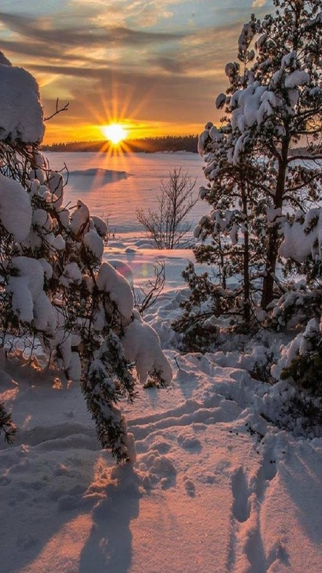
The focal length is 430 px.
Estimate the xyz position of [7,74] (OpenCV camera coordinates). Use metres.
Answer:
(-0.93, -1.29, 2.60)

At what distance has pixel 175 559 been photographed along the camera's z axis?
120 inches

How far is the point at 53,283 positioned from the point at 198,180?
5272 centimetres

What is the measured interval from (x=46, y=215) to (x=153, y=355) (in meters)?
1.49

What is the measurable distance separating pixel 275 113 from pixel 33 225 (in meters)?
4.56

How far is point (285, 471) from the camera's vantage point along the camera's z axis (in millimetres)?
4141

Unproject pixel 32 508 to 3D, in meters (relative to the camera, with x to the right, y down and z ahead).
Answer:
(-1.03, 1.78, 3.44)

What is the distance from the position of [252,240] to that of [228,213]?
2.98ft

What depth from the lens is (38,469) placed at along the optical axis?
3912 mm

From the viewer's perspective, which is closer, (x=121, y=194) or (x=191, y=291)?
(x=191, y=291)

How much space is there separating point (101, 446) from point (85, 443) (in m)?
0.20

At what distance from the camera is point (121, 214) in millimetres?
32844

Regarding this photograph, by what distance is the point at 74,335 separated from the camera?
595 centimetres

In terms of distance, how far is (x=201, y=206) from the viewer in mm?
42125

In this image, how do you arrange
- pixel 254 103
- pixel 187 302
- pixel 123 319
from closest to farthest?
1. pixel 123 319
2. pixel 254 103
3. pixel 187 302

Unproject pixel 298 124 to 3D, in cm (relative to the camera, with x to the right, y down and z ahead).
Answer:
(245, -287, 758)

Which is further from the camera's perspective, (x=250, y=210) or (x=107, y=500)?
(x=250, y=210)

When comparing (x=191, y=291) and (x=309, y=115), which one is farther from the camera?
(x=191, y=291)

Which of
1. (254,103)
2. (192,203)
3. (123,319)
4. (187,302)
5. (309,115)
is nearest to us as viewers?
(123,319)

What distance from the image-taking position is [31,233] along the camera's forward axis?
3135mm

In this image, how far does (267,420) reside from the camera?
5.16 metres

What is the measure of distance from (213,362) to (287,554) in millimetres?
3952

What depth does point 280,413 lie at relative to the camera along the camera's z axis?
17.1 feet
